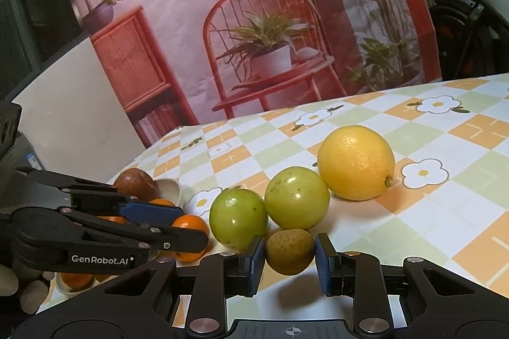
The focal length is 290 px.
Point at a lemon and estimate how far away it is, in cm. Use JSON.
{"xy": [355, 159], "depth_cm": 19.3}
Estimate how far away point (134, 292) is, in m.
0.072
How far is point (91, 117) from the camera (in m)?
1.069
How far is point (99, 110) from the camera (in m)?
1.068
